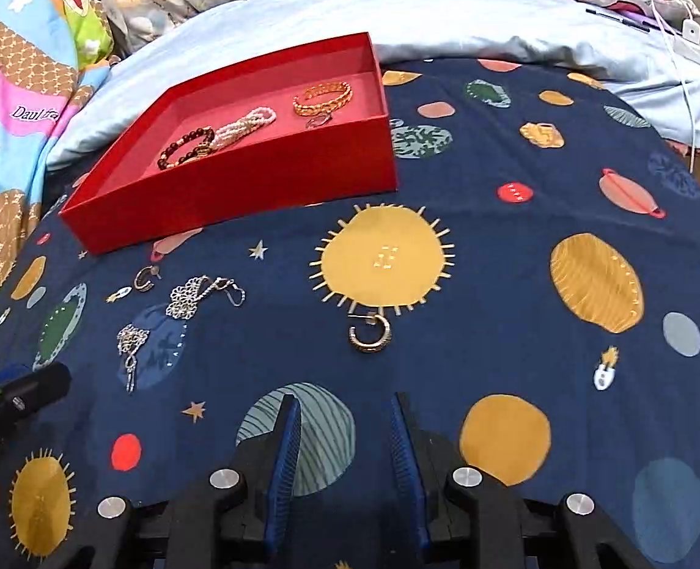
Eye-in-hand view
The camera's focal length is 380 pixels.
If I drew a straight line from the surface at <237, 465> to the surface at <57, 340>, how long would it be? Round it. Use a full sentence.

The direct distance between the surface at <237, 465> and the surface at <57, 340> works out to 22 cm.

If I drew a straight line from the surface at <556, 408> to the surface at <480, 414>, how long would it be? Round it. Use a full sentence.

The direct distance between the surface at <556, 408> and the surface at <480, 414> works out to 3 cm.

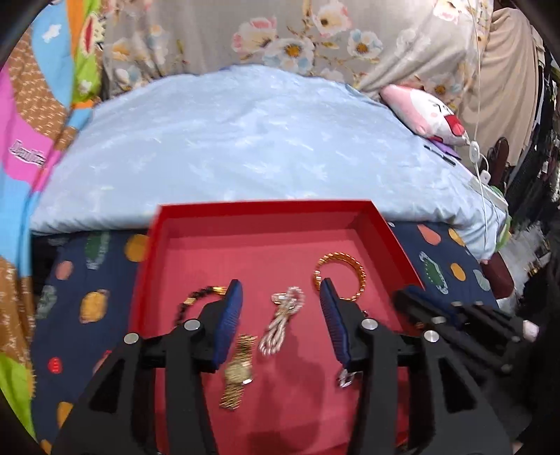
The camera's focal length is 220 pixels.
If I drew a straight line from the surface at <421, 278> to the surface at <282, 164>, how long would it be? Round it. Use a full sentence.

The direct distance between the surface at <421, 278> and the surface at <282, 164> works out to 24 cm.

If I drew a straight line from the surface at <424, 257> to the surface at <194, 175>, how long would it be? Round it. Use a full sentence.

The direct distance between the surface at <424, 257> and the surface at <194, 175> works out to 33 cm.

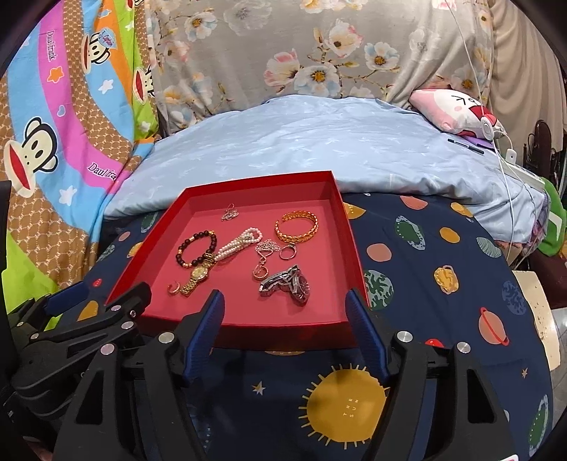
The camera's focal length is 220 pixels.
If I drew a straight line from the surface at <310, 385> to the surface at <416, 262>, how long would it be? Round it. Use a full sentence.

The direct distance between the surface at <310, 385> and the surface at <416, 262> works out to 17 cm.

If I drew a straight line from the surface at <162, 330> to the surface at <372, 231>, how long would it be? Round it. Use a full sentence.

The direct distance between the surface at <162, 330> and the surface at <372, 231> works out to 26 cm.

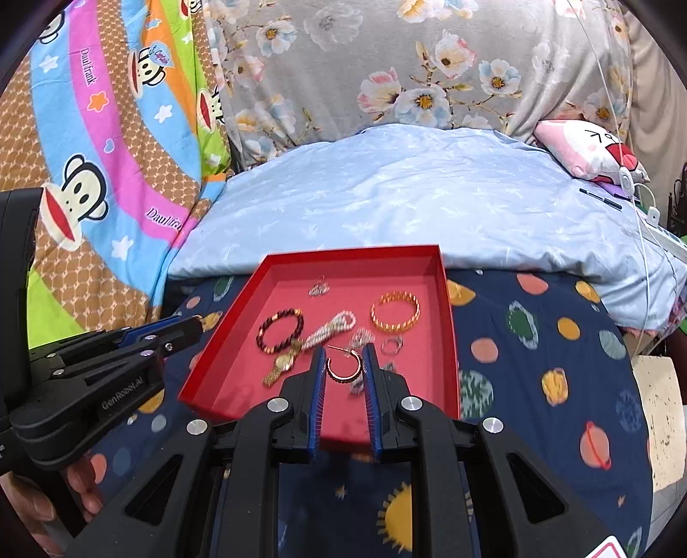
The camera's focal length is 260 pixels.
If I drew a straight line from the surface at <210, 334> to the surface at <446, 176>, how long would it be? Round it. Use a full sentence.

The direct distance between the surface at <210, 334> and the surface at <446, 176> works out to 59 cm.

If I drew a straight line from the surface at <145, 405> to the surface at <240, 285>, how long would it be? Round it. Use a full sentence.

The direct distance between the surface at <145, 405> and the surface at <240, 285> works out to 24 cm.

